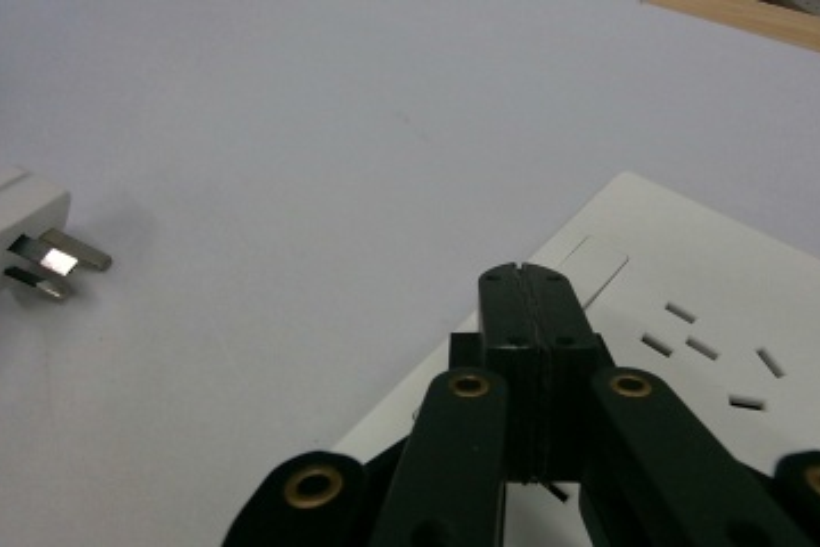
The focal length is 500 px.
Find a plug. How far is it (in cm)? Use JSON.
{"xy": [37, 254], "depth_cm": 15.7}
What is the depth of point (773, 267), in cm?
13.7
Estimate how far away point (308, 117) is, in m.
0.234
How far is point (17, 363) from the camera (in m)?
0.153
